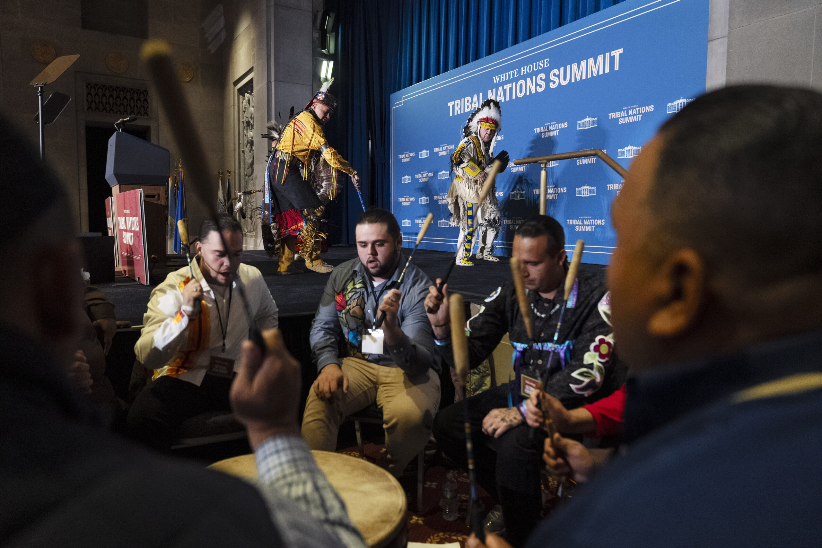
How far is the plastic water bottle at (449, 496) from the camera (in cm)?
228.9
